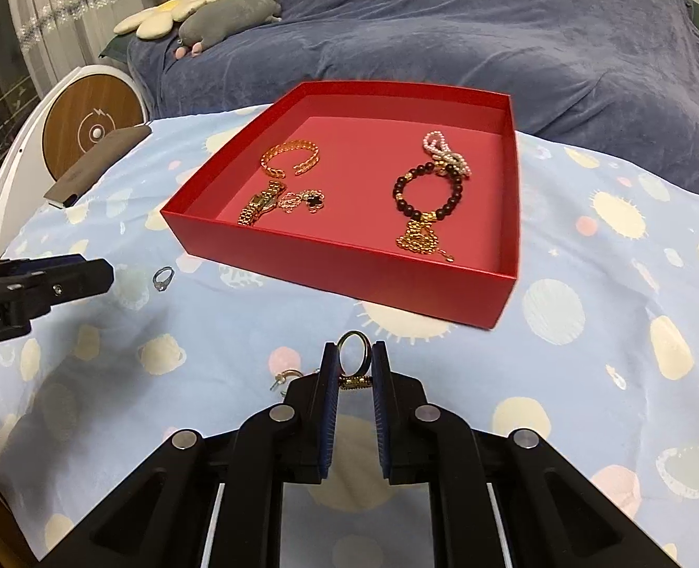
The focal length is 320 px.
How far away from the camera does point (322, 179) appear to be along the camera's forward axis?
27.8cm

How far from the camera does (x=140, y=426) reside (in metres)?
0.159

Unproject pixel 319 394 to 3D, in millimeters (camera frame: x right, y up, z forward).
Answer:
(-9, -32, 89)

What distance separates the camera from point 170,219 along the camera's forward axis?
21.0cm

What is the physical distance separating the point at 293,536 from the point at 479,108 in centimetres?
38.0

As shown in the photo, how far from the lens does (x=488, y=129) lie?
0.291 m

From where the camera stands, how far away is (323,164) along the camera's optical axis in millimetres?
292

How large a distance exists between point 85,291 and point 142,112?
1229 millimetres

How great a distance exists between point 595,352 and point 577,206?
0.133 metres

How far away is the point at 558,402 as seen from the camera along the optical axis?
14.3 cm

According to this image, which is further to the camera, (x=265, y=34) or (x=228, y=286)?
(x=265, y=34)

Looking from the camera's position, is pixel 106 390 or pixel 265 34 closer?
pixel 106 390

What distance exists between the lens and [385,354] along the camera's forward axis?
0.369 feet

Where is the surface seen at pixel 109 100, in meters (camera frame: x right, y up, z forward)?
(-0.868, 0.640, 0.768)

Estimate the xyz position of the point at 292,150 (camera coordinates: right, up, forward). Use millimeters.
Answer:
(-61, 140, 315)

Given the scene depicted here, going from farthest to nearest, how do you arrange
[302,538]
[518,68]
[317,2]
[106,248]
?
[317,2], [518,68], [106,248], [302,538]

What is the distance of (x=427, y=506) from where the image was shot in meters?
0.125

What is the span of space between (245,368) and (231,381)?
0.012 meters

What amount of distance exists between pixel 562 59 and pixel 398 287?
31.37 inches

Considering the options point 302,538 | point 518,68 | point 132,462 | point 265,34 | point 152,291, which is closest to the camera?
point 302,538

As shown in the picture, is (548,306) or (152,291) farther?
(152,291)

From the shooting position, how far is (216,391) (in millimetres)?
173

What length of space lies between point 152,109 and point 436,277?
131.5 cm
